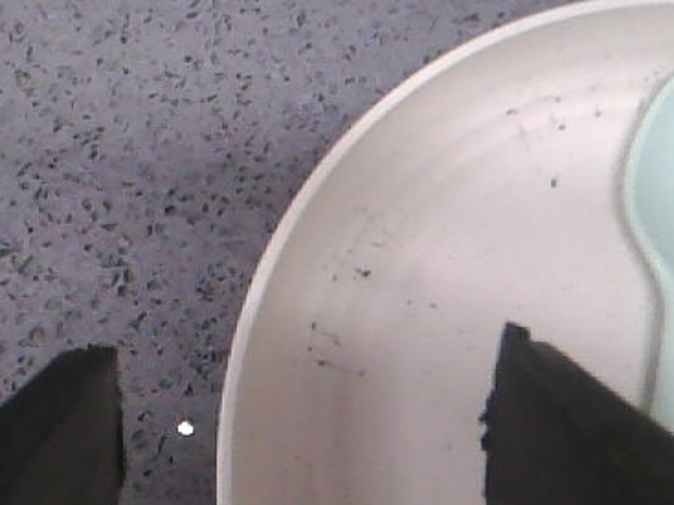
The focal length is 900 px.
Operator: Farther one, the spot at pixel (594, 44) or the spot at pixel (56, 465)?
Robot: The spot at pixel (594, 44).
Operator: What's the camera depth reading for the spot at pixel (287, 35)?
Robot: 22.2 centimeters.
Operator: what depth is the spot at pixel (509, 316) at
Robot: 21.0 centimeters.
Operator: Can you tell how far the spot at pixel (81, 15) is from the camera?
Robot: 22.2 centimeters.
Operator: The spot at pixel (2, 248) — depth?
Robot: 21.0 centimeters.
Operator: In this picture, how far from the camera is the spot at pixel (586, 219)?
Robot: 21.5 centimeters.
